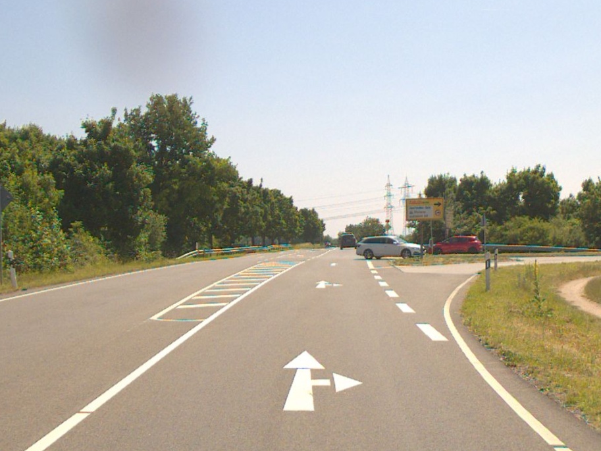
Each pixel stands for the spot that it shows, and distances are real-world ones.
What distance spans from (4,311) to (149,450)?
14.3m

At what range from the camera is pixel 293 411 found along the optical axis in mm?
9372

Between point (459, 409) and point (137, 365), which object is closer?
point (459, 409)

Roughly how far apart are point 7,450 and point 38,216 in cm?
3835

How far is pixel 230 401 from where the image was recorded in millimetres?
9868

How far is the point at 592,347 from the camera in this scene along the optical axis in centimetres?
1552

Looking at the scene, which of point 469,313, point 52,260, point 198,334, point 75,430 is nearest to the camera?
point 75,430

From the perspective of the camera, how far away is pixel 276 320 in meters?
19.1

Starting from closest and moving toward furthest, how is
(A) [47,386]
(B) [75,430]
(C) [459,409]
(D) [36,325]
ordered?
(B) [75,430], (C) [459,409], (A) [47,386], (D) [36,325]

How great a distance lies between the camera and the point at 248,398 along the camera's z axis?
33.2 ft

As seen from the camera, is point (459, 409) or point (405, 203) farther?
point (405, 203)

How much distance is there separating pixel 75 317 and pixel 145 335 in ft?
12.3

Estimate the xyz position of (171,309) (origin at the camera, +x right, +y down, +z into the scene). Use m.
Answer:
(-2.63, 1.63, 21.68)

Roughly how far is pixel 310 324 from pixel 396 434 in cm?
1028

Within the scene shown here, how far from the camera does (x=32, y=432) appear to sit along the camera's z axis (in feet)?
26.9

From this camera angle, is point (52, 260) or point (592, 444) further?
point (52, 260)

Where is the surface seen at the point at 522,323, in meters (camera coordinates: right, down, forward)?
(3.95, 1.67, 18.78)

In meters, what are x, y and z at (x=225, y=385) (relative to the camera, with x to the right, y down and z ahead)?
(-0.77, 1.56, 10.89)

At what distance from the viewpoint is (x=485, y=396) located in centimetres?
1032

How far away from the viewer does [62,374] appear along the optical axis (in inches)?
460

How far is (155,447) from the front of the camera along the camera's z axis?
766cm

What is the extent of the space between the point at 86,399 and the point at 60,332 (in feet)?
22.1

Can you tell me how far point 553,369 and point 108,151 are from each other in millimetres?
53585
